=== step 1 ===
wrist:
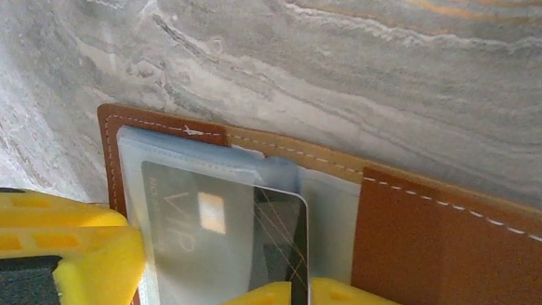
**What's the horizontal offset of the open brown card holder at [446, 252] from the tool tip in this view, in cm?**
right: 2.9 cm

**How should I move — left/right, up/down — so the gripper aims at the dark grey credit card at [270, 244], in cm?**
left: 0.8 cm, then up: 1.3 cm

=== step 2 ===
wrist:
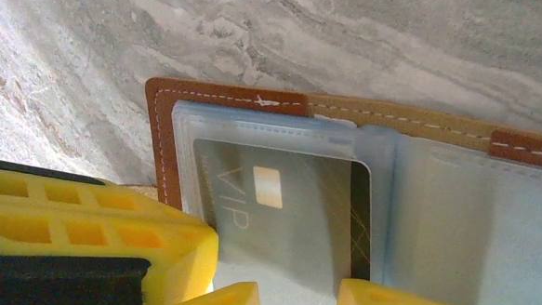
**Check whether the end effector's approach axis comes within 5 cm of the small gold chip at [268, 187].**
yes

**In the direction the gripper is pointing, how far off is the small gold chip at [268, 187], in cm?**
roughly 1.4 cm

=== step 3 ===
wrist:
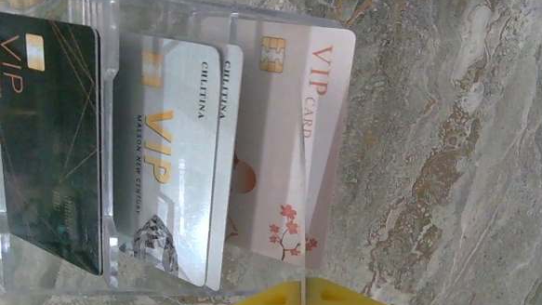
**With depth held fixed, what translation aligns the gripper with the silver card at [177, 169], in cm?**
left: 3.9 cm, then up: 2.1 cm

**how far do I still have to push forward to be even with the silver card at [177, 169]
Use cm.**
roughly 3.1 cm

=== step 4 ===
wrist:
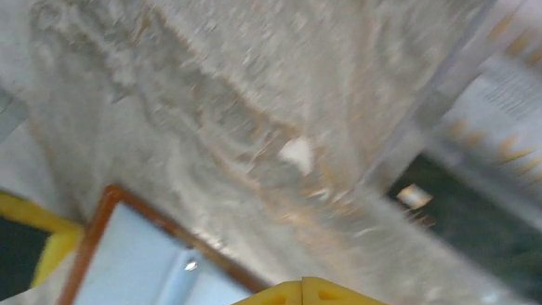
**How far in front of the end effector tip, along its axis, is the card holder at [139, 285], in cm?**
roughly 10.9 cm

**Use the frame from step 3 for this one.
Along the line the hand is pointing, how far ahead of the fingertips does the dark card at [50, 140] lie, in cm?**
roughly 3.5 cm

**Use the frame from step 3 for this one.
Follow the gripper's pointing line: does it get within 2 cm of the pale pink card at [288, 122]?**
no

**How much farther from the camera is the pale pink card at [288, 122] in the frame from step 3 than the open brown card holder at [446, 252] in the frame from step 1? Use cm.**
3.7 cm

